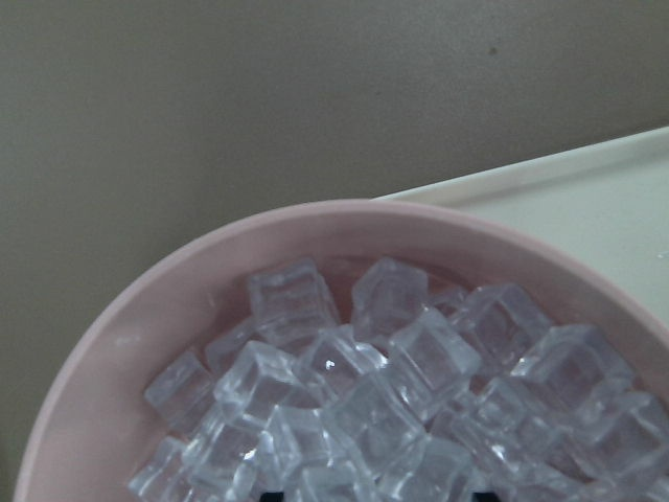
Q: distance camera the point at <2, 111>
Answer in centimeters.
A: 28.4 centimeters
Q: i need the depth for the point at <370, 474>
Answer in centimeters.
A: 15.1 centimeters
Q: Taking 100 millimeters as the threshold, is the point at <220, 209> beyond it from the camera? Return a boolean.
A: True
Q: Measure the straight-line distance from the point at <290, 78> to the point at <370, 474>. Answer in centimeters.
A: 18.6 centimeters
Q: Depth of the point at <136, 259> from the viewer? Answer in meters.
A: 0.255 meters
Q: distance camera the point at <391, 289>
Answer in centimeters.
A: 17.7 centimeters
